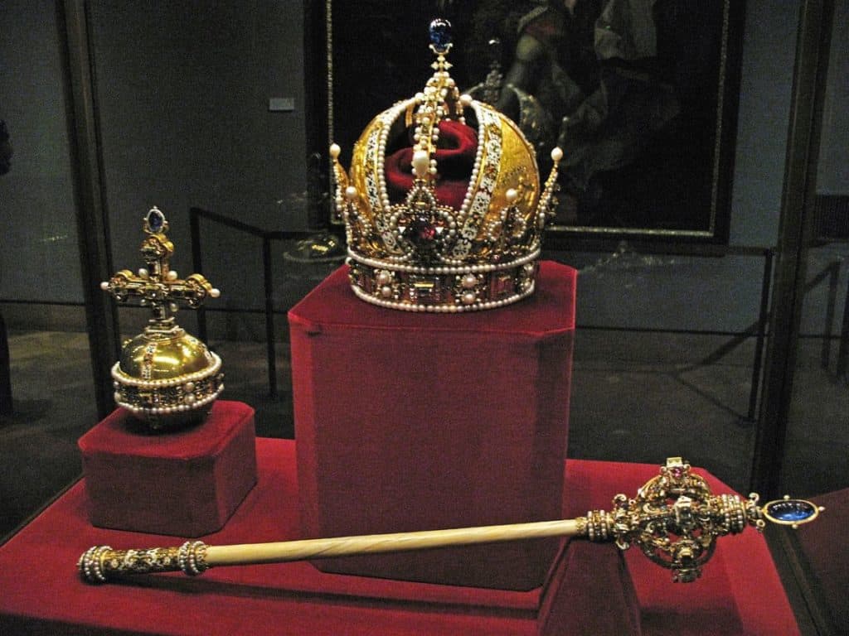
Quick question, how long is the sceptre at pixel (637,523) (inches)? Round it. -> 28 inches
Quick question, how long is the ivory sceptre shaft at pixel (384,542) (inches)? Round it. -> 14 inches
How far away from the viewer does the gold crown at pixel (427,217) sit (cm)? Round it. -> 121 centimeters
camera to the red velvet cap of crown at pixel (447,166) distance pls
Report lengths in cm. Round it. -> 126 centimeters
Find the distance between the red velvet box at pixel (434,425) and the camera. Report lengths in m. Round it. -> 1.22 meters
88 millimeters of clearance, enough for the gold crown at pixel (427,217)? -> no
